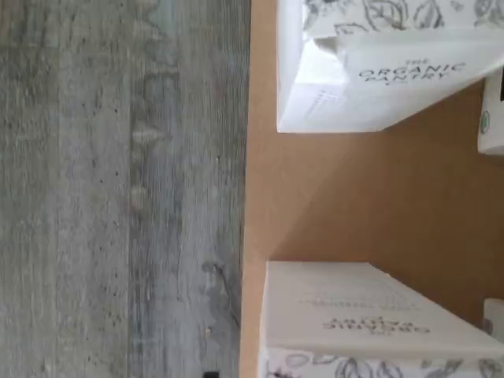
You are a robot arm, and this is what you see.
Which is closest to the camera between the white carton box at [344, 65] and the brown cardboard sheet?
the white carton box
